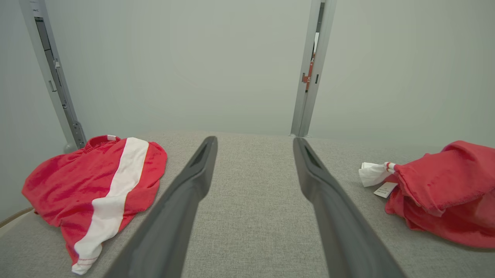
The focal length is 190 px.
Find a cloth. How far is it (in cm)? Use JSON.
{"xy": [442, 197], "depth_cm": 20.4}
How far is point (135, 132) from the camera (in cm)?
84.7
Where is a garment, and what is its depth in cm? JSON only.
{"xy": [91, 186], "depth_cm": 26.8}
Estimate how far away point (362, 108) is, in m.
0.77
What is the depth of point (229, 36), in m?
0.67
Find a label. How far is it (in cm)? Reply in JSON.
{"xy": [384, 190], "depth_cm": 30.6}
